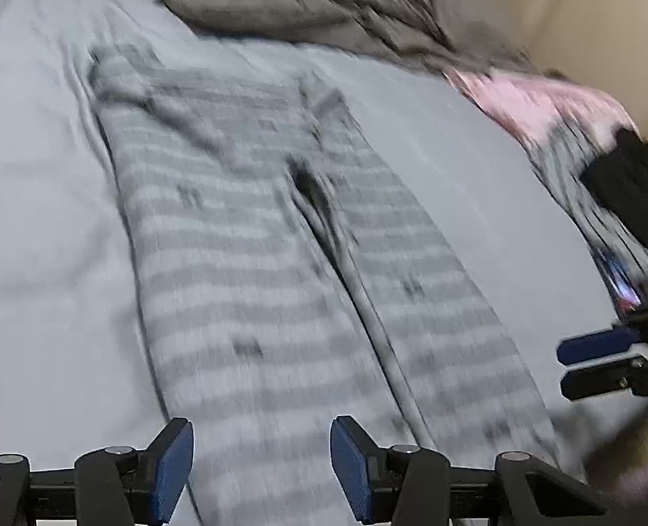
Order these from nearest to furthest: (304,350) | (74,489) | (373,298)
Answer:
(74,489) < (304,350) < (373,298)

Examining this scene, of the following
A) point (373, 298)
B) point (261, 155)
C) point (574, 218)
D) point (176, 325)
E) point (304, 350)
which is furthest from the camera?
point (574, 218)

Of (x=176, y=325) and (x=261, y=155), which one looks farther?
(x=261, y=155)

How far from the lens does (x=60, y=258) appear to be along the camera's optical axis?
0.27 metres

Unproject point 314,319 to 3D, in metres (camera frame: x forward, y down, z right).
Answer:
(0.309, 0.035, -0.005)

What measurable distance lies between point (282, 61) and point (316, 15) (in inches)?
5.57

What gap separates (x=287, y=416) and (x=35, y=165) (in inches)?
10.02

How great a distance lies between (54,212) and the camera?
0.29m

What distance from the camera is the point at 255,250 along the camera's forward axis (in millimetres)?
321

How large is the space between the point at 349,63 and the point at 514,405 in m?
0.63

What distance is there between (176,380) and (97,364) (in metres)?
0.04

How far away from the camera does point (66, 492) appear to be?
77 millimetres

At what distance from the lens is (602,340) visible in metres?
0.32

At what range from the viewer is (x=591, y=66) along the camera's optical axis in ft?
3.68

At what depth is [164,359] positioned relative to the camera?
0.783ft

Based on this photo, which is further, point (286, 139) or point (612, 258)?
point (612, 258)

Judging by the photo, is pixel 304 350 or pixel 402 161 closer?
pixel 304 350

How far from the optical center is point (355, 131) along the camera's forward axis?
508mm

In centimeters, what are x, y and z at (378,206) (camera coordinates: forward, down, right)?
(43.8, -5.0, 4.8)

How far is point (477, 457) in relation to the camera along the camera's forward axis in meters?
0.28

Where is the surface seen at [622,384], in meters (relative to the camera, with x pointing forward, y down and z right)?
(0.270, 0.071, 0.192)

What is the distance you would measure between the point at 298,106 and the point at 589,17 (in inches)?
41.77

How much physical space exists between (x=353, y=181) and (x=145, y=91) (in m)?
0.20
